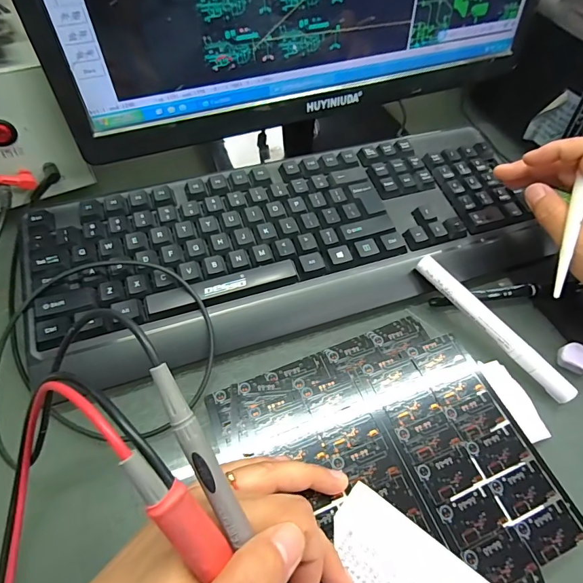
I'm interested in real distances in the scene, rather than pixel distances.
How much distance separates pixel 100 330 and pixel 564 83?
480mm

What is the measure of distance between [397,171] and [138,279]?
9.70 inches

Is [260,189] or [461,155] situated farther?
[461,155]

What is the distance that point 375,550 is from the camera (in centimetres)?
22.0

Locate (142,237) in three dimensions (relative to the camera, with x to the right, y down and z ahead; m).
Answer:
(-0.116, -0.043, 0.316)

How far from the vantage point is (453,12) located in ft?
1.18

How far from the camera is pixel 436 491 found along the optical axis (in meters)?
0.24

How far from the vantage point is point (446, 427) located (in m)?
0.26

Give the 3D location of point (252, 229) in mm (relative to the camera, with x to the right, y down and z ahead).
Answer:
(-32, -50, 327)

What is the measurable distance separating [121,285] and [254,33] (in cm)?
21.7

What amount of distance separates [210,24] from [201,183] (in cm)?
11.6

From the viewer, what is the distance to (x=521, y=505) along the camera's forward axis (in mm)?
240

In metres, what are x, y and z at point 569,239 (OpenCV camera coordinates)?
(0.191, -0.035, 0.275)

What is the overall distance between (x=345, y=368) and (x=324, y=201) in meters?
0.15

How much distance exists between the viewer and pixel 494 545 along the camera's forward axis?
22.8 cm

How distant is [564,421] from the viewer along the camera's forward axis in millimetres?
289

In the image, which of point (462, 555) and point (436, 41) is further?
point (436, 41)

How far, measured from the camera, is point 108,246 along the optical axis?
0.31m

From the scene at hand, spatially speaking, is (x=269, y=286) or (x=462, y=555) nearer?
(x=462, y=555)

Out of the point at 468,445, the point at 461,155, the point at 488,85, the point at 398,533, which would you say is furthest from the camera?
the point at 488,85

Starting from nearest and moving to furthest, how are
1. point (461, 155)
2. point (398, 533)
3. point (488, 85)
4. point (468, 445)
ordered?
point (398, 533) → point (468, 445) → point (461, 155) → point (488, 85)

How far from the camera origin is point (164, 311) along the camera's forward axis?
29.1cm

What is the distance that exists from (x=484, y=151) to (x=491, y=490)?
0.31m
